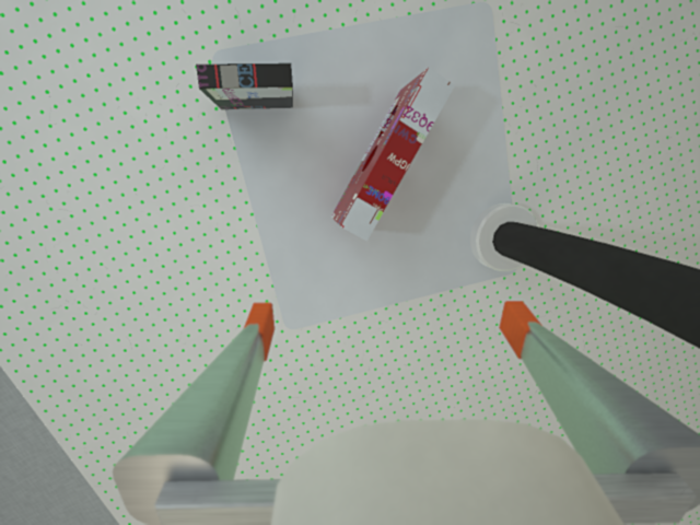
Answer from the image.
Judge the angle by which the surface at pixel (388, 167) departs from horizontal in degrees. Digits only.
0

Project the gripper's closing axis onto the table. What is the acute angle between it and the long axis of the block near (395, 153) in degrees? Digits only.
61

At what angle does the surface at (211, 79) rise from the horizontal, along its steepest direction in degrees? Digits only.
0

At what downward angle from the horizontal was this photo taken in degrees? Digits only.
75

